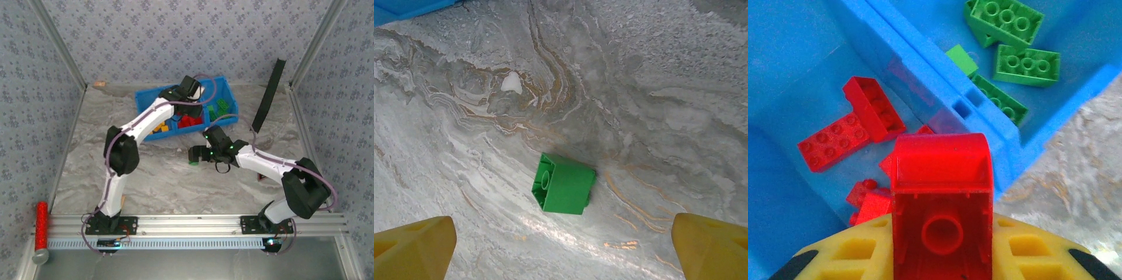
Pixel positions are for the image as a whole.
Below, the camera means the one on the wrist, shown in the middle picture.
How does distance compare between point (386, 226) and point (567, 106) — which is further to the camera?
point (386, 226)

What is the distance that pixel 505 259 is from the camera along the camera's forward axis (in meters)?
0.190

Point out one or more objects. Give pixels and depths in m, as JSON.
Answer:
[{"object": "lone green brick", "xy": [564, 184], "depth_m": 0.143}]

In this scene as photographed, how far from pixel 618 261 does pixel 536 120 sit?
11.7cm

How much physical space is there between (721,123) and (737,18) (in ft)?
0.200

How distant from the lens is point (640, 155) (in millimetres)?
150

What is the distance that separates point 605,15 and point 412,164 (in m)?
0.232

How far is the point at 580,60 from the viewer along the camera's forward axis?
168 mm

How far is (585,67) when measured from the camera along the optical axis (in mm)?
166

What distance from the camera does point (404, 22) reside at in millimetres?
247

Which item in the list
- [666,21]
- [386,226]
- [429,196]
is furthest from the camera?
[386,226]

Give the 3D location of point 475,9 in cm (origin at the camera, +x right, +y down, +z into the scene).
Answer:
(-7.9, -12.0, 20.8)

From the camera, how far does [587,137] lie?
0.165m

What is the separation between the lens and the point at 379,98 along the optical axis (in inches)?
10.30

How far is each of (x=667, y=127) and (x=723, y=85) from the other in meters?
0.039

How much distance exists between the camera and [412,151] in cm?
23.8

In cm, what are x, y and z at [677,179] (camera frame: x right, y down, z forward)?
(7.2, 2.4, 14.1)

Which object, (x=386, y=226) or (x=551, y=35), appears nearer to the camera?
(x=551, y=35)
